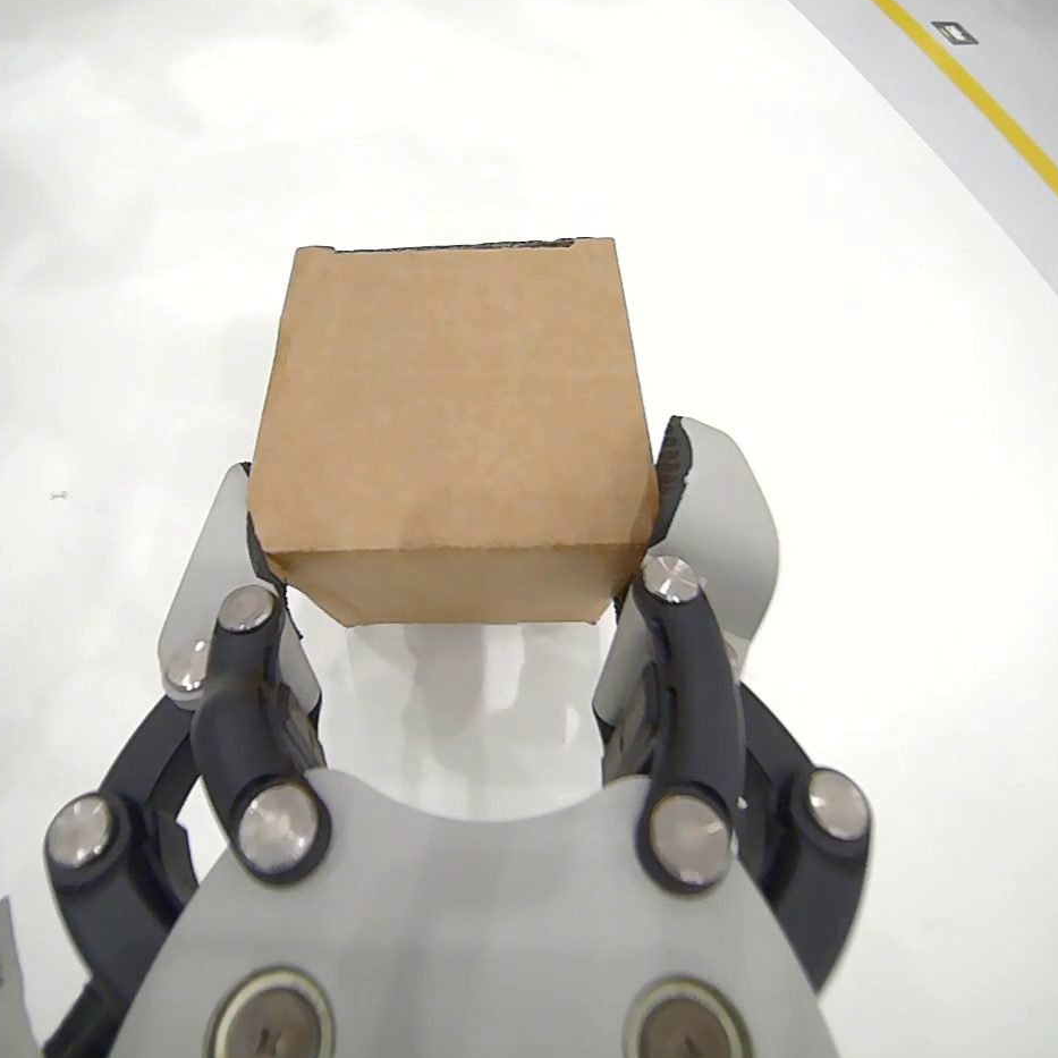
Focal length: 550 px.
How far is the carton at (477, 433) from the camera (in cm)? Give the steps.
Actual span ≈ 7.8 cm
Opposite edges: (257, 441), (646, 428)
Span in the image = sqrt((646 - 257)^2 + (441 - 428)^2) = 389 px
Distance from the camera = focal length * actual span / span in the image = 550 * 7.8 / 389 = 11.0 cm
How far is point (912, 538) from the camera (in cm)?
20.3
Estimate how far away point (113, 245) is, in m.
0.244
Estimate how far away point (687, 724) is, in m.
0.066
